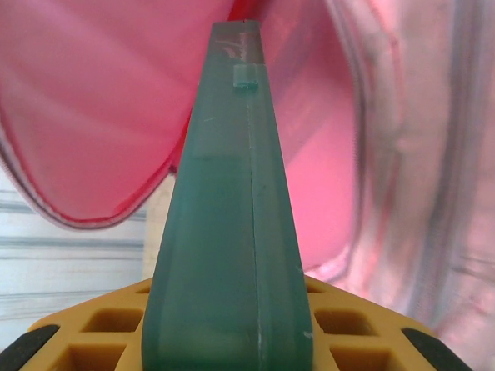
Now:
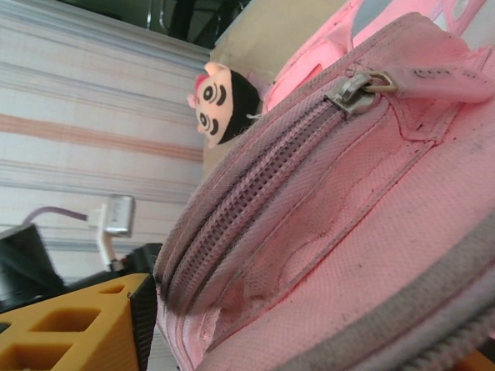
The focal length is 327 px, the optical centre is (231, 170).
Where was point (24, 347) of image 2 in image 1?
on the gripper
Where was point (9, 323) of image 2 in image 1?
on the gripper
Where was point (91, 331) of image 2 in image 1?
on the gripper
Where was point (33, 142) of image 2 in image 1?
out of view
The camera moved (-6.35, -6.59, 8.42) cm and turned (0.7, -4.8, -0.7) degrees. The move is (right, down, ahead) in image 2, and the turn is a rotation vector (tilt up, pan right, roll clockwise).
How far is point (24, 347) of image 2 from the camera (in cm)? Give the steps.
In image 1: it moves with the camera, so can't triangulate
Depth ≈ 5.8 cm
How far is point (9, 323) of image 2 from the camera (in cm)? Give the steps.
In image 1: it moves with the camera, so can't triangulate
Depth ≈ 6.4 cm
